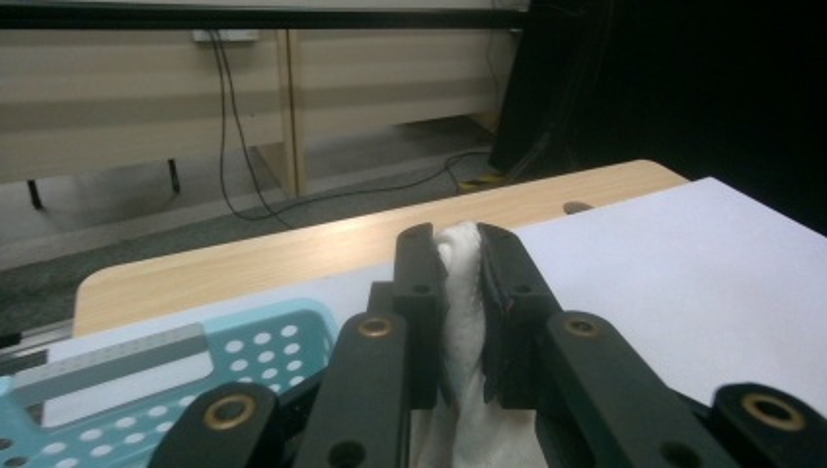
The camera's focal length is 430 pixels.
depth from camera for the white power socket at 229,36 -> 1.148 meters.
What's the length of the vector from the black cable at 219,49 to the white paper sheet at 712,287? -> 1.243 meters.
